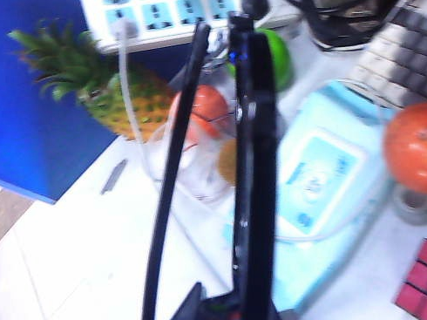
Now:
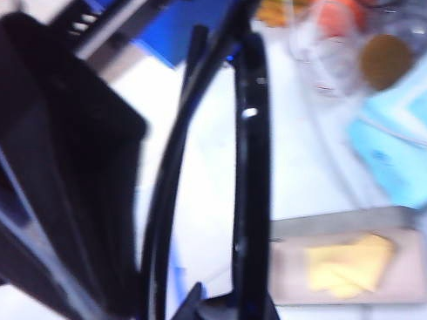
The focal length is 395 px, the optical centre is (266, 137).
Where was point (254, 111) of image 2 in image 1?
moved
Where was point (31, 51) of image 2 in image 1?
moved
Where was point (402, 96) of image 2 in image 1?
hidden
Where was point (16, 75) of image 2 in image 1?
out of view
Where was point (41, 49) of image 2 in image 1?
moved
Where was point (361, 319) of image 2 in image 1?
out of view
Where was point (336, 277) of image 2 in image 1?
out of view
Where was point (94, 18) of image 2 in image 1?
moved
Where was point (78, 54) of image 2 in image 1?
out of view
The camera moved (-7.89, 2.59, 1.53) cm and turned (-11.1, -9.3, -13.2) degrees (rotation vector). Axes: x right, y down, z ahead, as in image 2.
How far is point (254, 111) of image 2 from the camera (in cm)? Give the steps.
In image 1: it moved, so can't triangulate
Estimated depth ≈ 7.0 cm
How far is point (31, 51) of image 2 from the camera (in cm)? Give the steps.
In image 1: it moved, so can't triangulate
Estimated depth ≈ 11.6 cm
